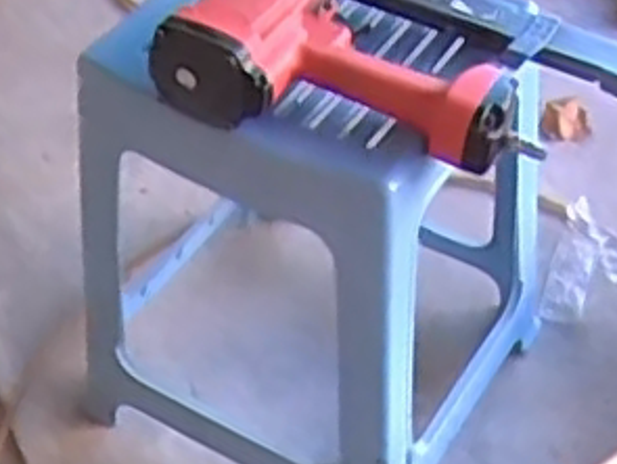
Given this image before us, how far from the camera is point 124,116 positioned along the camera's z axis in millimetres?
912

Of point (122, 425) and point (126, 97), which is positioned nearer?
point (126, 97)

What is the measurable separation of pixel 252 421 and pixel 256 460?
12.5 cm

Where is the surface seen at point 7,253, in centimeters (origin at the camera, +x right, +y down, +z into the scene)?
(-34.3, 2.5, 135.3)

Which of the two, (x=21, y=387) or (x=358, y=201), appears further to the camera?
(x=21, y=387)

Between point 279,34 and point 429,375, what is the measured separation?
51.2cm

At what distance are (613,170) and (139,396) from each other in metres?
0.641

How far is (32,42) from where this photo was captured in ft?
5.147

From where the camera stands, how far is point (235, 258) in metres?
1.317

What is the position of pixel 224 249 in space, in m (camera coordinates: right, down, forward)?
(-0.093, 0.020, 1.318)

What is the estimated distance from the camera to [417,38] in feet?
3.049

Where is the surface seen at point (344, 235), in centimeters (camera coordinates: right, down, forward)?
(2.8, 0.2, 90.5)

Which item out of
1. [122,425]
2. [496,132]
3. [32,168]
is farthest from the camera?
[32,168]

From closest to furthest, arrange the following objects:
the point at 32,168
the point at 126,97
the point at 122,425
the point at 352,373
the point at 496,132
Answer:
the point at 496,132
the point at 126,97
the point at 352,373
the point at 122,425
the point at 32,168

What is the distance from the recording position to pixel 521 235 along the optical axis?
1243mm

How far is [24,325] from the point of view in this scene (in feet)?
4.244

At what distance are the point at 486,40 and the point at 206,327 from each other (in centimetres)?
52.2

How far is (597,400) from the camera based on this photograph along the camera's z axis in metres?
1.226

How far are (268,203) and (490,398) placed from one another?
432mm

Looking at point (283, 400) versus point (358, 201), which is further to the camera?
point (283, 400)

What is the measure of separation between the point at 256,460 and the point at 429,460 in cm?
16.4

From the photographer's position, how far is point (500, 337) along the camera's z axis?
4.017 ft

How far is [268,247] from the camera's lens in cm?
131.8
